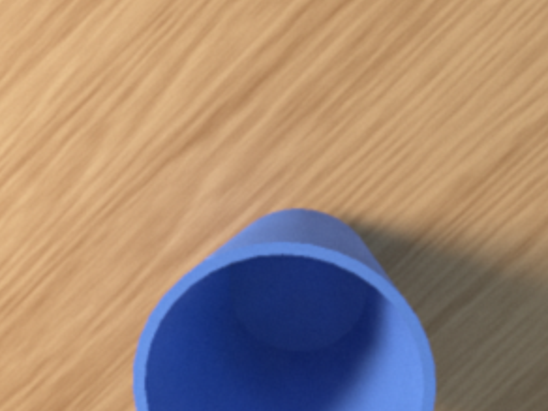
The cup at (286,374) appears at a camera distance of 292 mm.
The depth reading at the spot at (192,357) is 260 mm.
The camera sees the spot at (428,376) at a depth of 218 mm.
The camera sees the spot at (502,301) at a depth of 302 mm.
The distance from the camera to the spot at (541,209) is 294 mm.
